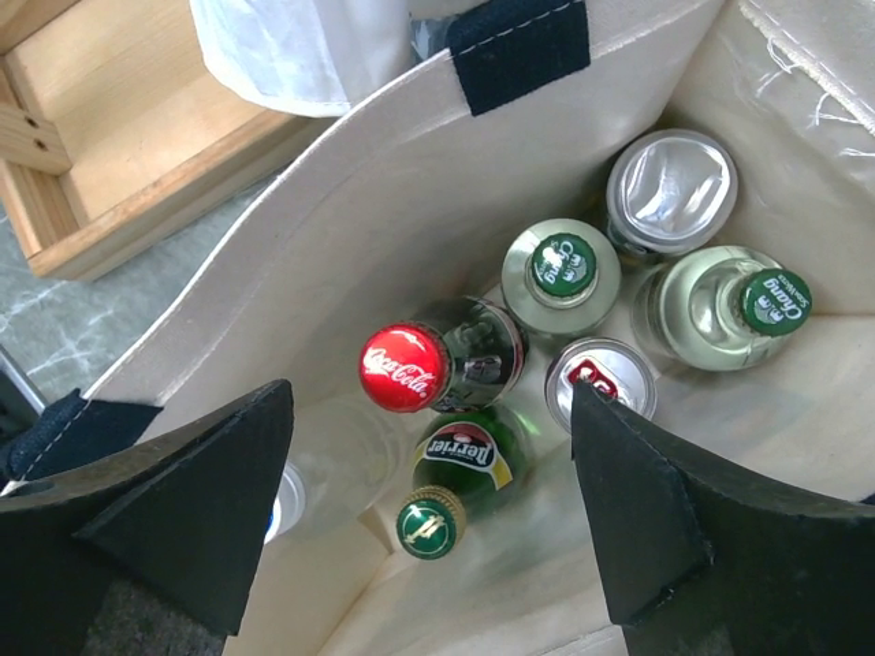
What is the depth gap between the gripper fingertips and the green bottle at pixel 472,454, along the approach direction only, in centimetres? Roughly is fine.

4 cm

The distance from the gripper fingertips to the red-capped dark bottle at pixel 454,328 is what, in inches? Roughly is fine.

3 in

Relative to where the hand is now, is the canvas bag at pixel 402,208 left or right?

Left

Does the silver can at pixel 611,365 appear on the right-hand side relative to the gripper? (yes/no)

Yes

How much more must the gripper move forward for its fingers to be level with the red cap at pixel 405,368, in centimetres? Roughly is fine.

1 cm

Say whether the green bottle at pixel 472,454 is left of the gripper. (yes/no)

No

